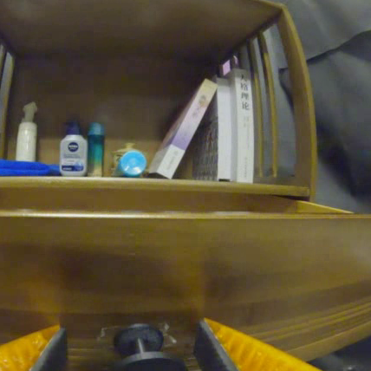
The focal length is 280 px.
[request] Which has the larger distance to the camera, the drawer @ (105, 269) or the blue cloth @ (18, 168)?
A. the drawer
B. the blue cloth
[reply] B.
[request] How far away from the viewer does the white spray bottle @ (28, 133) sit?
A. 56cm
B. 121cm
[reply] A.
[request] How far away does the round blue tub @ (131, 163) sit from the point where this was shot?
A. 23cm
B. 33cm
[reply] B.
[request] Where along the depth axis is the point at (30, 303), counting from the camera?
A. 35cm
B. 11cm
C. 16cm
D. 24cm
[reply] B.
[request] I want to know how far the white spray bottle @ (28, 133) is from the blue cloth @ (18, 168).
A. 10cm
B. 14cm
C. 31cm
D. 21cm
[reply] B.
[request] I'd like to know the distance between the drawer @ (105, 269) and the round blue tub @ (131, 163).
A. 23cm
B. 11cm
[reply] A.
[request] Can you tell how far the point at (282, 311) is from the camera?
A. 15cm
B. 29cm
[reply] A.
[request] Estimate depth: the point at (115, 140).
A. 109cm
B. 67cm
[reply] B.
